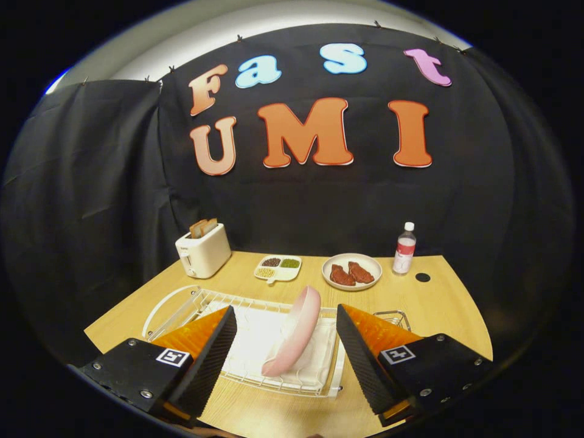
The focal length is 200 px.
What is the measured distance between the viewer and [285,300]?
0.517 m

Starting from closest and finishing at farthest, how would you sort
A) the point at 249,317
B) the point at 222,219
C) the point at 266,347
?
1. the point at 266,347
2. the point at 249,317
3. the point at 222,219

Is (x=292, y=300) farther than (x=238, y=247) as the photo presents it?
No

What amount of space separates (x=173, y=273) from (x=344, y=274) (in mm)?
649

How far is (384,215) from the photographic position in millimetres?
694

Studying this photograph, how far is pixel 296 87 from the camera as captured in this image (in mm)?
614

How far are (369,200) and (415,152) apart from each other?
0.908 ft

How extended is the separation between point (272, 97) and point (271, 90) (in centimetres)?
4.0

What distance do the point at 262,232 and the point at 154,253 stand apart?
0.649m

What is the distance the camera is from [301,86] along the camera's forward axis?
605mm

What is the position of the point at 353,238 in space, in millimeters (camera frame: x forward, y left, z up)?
(761, -245, -85)

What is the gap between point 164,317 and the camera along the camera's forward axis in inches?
16.42

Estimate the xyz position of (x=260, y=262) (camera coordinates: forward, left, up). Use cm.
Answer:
(71.0, 11.5, -18.3)

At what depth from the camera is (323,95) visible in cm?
59.9

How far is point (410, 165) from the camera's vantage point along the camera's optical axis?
1.970 ft

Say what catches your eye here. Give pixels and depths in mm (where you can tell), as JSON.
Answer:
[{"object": "wooden counter", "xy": [437, 304], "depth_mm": 384}, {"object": "small dark disc", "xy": [423, 277], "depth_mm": 511}, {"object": "white cloth", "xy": [261, 340], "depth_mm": 354}, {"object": "white wire dish rack", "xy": [176, 304]}, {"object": "small wire basket", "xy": [395, 316]}, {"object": "pink plate", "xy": [294, 331]}]

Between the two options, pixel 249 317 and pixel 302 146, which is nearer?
pixel 249 317

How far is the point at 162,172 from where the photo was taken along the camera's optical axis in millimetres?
939
